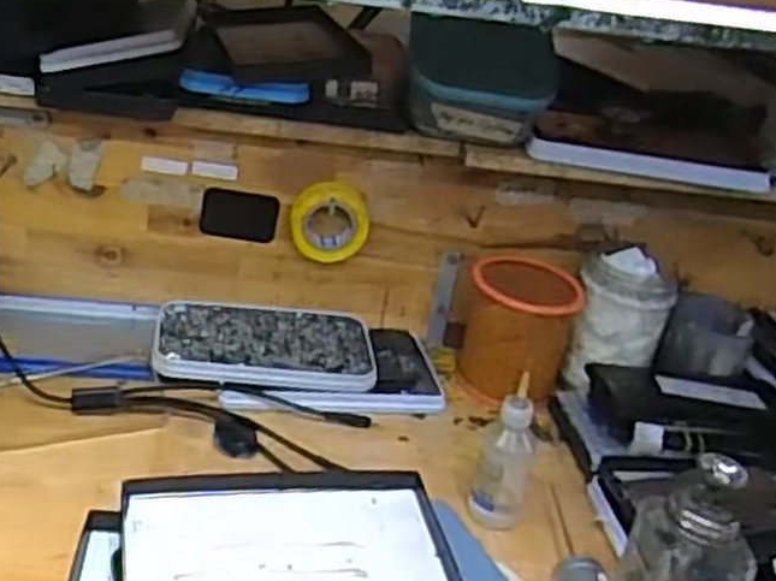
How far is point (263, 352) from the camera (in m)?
0.763
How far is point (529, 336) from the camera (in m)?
0.716
